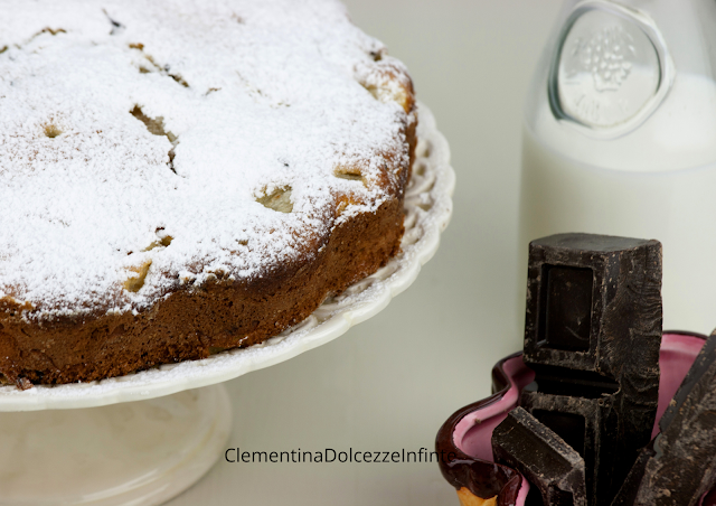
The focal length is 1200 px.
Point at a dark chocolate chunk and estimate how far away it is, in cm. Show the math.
Location: (596, 308)
Endpoints: (554, 236), (650, 402)
Span in pixels = √((650 - 554)² + (402 - 236)²) = 192 px
Physical span ≈ 6.0 cm
Distance = focal length · physical span / span in pixels = 1200 · 6.0 / 192 = 37.5 cm
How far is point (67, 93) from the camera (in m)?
0.442
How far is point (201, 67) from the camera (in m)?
0.471
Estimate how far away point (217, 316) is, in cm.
40.0
